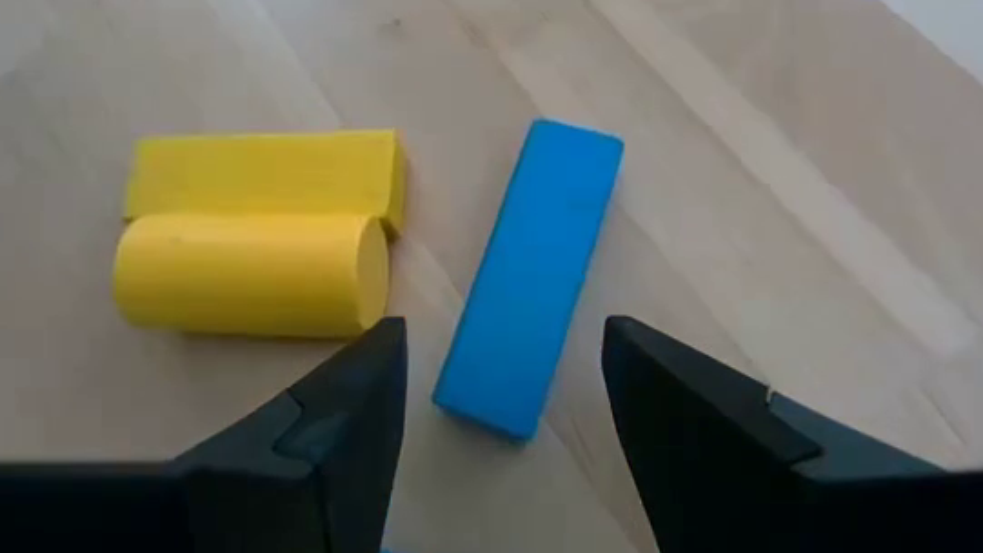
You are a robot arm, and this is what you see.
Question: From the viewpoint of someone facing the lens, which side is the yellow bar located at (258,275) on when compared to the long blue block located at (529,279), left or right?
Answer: right

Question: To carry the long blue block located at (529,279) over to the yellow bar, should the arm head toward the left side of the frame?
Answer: yes

